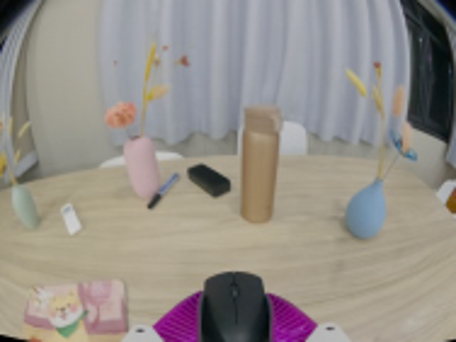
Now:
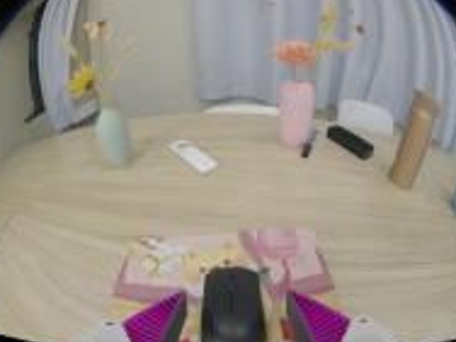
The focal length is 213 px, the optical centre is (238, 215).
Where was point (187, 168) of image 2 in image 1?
[66, 230]
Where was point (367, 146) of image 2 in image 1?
[223, 181]
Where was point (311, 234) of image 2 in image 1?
[122, 285]
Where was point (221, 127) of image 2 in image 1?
[102, 183]
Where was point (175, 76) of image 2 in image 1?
[91, 126]
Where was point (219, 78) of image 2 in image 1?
hidden
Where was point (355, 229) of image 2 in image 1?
[165, 278]
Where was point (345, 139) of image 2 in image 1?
[200, 179]
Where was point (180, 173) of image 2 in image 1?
[60, 235]
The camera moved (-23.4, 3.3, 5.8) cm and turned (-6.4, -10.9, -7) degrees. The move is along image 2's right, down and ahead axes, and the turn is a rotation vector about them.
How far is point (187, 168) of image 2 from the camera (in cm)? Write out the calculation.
Same point in image 1: (66, 230)
Lens distortion: too large to triangulate
Depth by eye ≈ 38.8 cm
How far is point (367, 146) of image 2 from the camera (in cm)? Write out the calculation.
Same point in image 1: (223, 181)
Lens distortion: too large to triangulate
Depth by eye ≈ 40.3 cm
